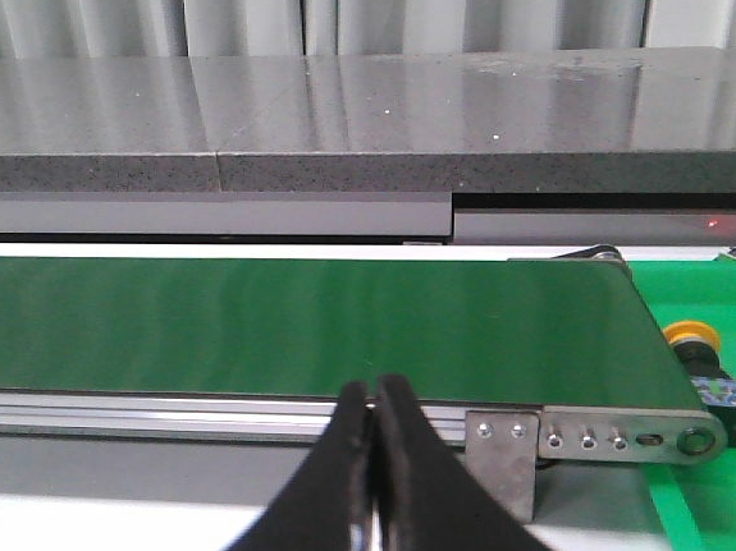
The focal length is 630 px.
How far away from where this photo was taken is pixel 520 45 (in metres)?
1.12

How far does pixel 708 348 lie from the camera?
0.40 meters

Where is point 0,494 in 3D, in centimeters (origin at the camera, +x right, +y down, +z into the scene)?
(-20.2, 12.0, 35.4)

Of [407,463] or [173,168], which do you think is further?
[173,168]

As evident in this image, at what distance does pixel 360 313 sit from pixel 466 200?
0.27 meters

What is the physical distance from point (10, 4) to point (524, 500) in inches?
50.10

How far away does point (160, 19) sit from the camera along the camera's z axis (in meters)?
1.15

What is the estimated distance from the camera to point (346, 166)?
582mm

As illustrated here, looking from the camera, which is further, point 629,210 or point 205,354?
point 629,210

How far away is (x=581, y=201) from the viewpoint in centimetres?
60.0

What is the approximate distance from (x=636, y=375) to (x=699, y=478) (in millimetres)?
80

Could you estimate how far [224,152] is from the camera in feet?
1.93

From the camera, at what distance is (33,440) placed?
392mm

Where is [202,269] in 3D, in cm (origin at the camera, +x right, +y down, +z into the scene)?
(-11.4, -0.4, 43.4)

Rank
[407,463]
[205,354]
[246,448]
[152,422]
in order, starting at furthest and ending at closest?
1. [246,448]
2. [205,354]
3. [152,422]
4. [407,463]

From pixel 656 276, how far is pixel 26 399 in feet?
1.43

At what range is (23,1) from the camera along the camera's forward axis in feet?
3.81
